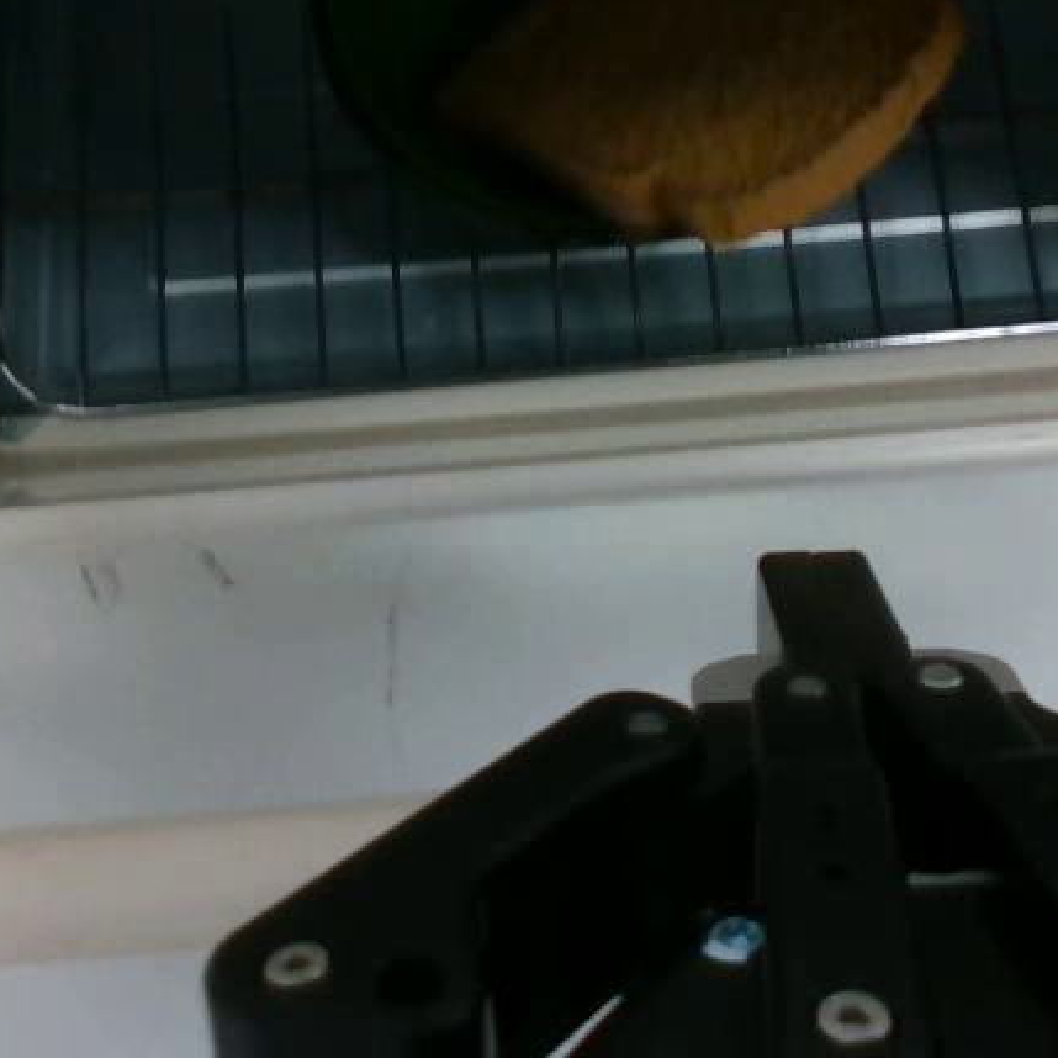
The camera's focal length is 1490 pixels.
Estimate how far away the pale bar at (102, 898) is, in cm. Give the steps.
Physical size ≈ 3.8 cm
Edges: (97, 826), (106, 954)
Size in pixels = sqrt((106 - 97)^2 + (954 - 826)^2) = 128 px
Depth = focal length * physical size / size in pixels = 1490 * 3.8 / 128 = 44.2 cm
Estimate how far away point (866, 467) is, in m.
0.486
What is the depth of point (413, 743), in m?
0.471
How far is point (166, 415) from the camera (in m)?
0.457
